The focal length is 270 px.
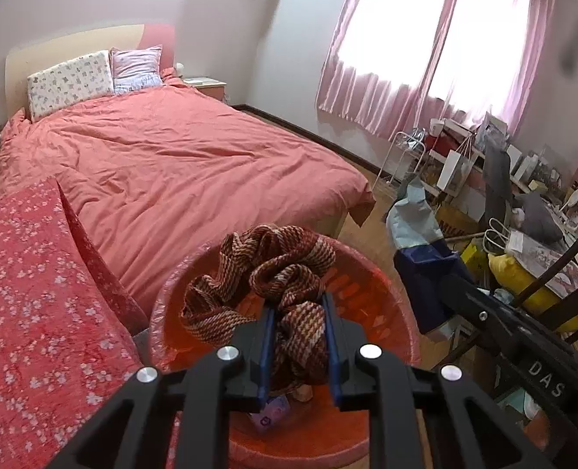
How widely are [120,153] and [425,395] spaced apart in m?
1.15

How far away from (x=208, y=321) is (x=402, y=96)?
2.26 meters

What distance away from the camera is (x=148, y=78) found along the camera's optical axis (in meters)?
1.57

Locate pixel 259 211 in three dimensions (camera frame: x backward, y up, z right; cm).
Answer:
(-75.6, 6.5, -8.5)

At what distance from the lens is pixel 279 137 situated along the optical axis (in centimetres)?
124.3

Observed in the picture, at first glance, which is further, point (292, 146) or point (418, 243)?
point (292, 146)

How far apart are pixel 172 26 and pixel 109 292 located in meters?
2.32

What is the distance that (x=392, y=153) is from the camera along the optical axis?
83.99 inches

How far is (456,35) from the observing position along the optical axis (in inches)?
50.21

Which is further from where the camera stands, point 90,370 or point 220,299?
point 90,370

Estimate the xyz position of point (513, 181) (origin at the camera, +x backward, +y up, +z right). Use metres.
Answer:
(-1.276, 0.362, 1.480)

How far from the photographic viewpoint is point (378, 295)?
30.8cm

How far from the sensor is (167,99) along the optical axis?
143.3 centimetres

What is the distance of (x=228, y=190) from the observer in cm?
79.8

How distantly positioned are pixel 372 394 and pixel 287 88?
115.01 inches

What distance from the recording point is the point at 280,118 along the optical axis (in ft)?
9.00

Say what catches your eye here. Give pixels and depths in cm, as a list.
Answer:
- orange basket (388, 302): 29.7 cm
- small purple packet (272, 412): 36.1 cm
- big bed (197, 164): 90.7 cm

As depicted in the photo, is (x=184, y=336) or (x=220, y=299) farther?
(x=184, y=336)
